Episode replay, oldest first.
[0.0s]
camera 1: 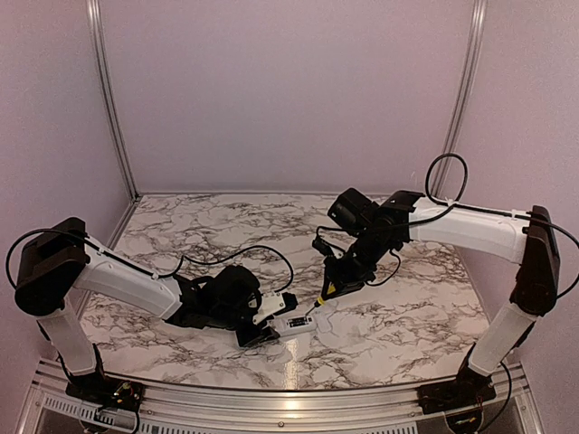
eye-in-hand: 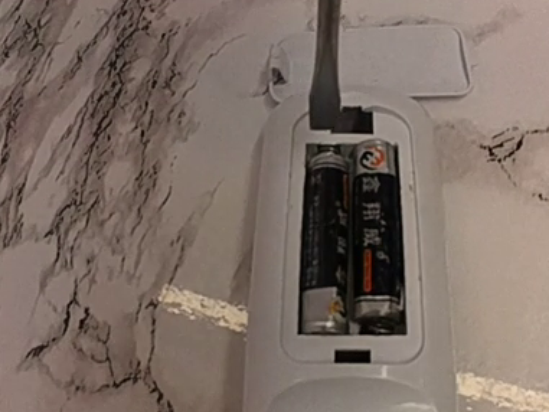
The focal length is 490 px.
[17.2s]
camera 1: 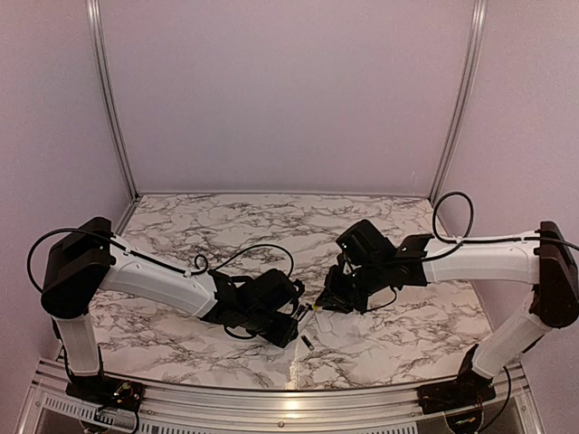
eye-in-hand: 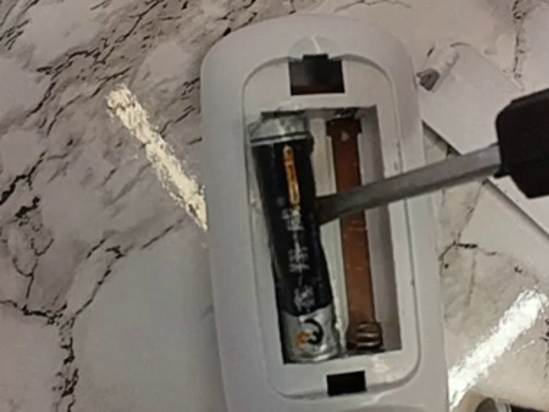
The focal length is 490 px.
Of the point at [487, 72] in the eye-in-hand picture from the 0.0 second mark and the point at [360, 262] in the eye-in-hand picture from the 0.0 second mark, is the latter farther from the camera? No
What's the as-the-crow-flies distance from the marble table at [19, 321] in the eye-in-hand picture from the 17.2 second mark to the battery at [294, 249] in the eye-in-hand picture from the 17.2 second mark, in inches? 2.6 inches
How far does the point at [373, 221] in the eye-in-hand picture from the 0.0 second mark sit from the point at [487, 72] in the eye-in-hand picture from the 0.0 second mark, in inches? 2.7 inches
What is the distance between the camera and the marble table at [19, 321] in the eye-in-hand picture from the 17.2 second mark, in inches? 3.8 inches
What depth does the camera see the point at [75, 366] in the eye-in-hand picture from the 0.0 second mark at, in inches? 5.2 inches
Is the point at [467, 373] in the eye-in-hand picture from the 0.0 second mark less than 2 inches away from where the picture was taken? No
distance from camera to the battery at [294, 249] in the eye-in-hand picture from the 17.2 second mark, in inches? 3.3 inches
